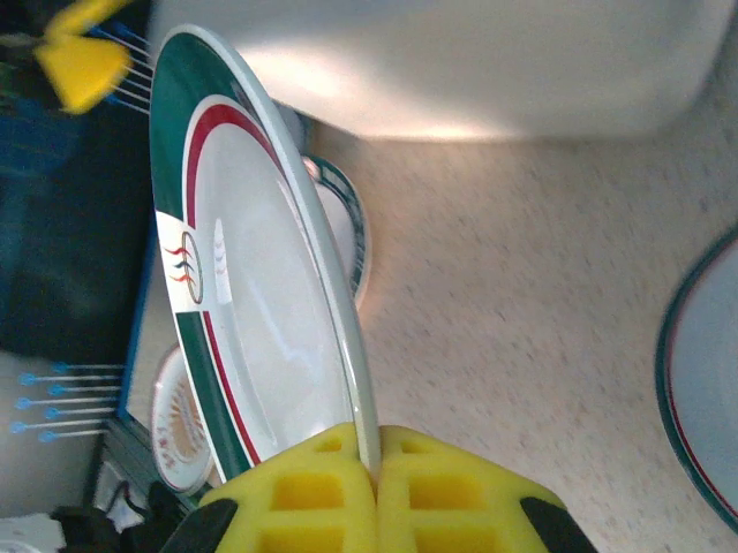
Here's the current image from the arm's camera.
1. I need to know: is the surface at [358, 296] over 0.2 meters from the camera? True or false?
True
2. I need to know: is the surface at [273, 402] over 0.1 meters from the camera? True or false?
True
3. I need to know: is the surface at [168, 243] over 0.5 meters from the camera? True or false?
False
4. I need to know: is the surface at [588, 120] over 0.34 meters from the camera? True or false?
False
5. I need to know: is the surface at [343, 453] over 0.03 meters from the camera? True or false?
True
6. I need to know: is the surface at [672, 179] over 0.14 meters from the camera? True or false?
True
